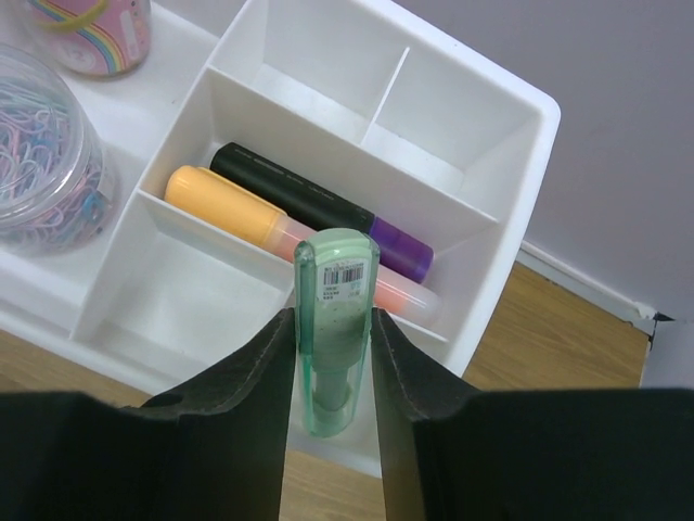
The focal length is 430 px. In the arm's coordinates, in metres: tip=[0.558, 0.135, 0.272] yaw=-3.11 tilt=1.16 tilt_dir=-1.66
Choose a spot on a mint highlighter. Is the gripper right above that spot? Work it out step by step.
Mint highlighter: pixel (336, 263)
Spot straight below the gripper: (332, 319)
Error right in the image ~ -0.005 m
Error up in the image ~ 0.012 m
Image right, in the arm's axes = (cos(yaw), sin(yaw)) = (cos(-3.11), sin(-3.11)) = (-1.000, -0.032)
Image up, in the arm's axes = (-sin(yaw), cos(yaw)) = (0.032, -1.000)
Move = error right * image right + error up * image up = -0.005 * (-1.000, -0.032) + 0.012 * (0.032, -1.000) = (0.005, -0.012) m
Goal = tip + move = (0.558, 0.135) + (0.005, -0.012) = (0.563, 0.123) m
Distance to move = sqrt(0.005**2 + (-0.012)**2) = 0.013 m
Lined up (within 0.02 m)? 0.013 < 0.02, so yes
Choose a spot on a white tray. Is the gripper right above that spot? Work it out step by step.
White tray: pixel (350, 92)
Spot straight below the gripper: (332, 319)
Error right in the image ~ 0.013 m
Error up in the image ~ 0.109 m
Image right, in the arm's axes = (cos(yaw), sin(yaw)) = (cos(-3.11), sin(-3.11)) = (-1.000, -0.032)
Image up, in the arm's axes = (-sin(yaw), cos(yaw)) = (0.032, -1.000)
Move = error right * image right + error up * image up = 0.013 * (-1.000, -0.032) + 0.109 * (0.032, -1.000) = (-0.010, -0.109) m
Goal = tip + move = (0.558, 0.135) + (-0.010, -0.109) = (0.548, 0.026) m
Distance to move = sqrt((-0.010)**2 + (-0.109)**2) = 0.109 m
Lined up (within 0.02 m)? 0.109 >= 0.02, so no
